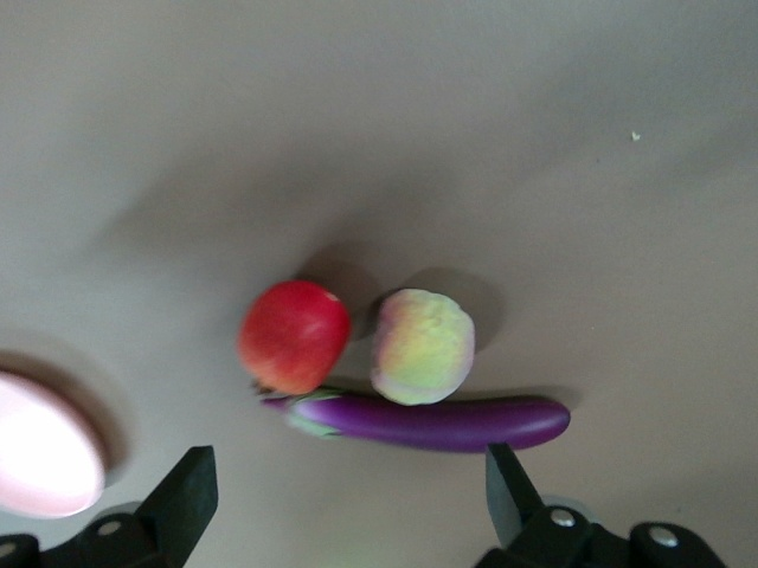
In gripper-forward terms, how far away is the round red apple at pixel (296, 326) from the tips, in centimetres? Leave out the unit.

13.1

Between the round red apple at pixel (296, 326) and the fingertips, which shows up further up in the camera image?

the round red apple at pixel (296, 326)

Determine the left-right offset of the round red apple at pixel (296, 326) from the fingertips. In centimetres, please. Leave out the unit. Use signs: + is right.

-4.2

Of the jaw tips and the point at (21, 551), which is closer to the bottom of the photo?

the point at (21, 551)

